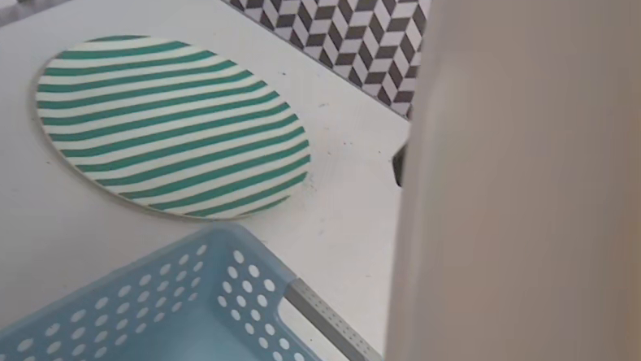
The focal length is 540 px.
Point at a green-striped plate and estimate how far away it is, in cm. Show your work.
Pixel: (167, 124)
Edges: (37, 82), (307, 172)
Span in pixels = sqrt((307 - 37)**2 + (172 - 82)**2) = 285 px
Actual span ~ 26.9 cm
Distance from the camera = focal length * actual span / span in pixels = 540 * 26.9 / 285 = 51.0 cm
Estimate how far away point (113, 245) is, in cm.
44.1
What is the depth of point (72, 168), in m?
0.472
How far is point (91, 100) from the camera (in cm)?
52.5
